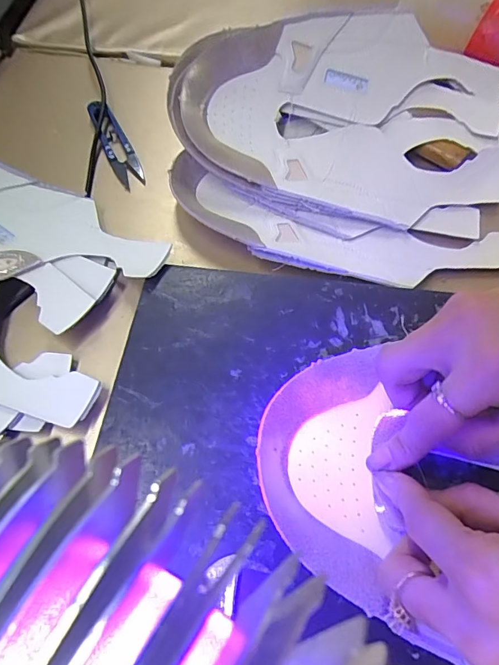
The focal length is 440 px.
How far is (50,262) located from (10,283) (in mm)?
30

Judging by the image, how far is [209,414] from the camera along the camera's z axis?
0.806 feet

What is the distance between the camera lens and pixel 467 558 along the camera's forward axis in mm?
147

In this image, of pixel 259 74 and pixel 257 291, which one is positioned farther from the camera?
pixel 259 74

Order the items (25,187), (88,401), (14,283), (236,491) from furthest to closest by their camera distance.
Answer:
(25,187), (14,283), (88,401), (236,491)

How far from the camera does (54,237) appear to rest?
1.047 feet

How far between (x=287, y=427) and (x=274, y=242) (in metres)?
0.140

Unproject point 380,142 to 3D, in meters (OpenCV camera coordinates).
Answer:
(0.104, -0.150, 0.360)

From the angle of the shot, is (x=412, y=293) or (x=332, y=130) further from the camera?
(x=332, y=130)

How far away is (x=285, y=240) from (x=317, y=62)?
0.154 meters

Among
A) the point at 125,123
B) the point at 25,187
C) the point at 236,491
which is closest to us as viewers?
the point at 236,491

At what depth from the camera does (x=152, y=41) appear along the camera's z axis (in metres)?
0.438

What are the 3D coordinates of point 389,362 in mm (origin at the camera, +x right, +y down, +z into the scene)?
(68, 15, 215)

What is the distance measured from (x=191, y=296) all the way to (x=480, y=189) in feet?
0.775

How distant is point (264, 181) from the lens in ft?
1.082

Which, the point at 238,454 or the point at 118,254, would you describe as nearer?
the point at 238,454

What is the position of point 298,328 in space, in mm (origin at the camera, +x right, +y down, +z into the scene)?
(30, -2, 272)

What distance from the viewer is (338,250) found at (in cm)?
31.7

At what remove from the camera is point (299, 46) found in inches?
13.85

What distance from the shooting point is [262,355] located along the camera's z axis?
10.39 inches

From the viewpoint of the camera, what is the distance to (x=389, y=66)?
361mm

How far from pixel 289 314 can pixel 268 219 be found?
93 millimetres
